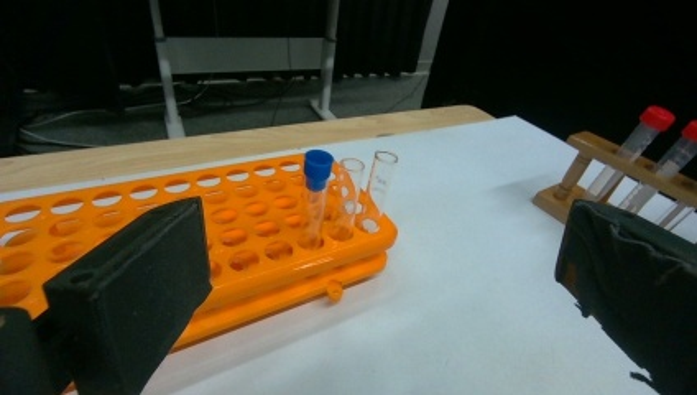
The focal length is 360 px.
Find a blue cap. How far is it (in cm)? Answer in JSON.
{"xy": [318, 158], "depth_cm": 19.9}
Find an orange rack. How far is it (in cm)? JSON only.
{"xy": [270, 275], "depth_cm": 21.6}
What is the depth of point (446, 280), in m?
0.29
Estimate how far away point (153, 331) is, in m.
0.07
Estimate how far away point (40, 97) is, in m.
1.57
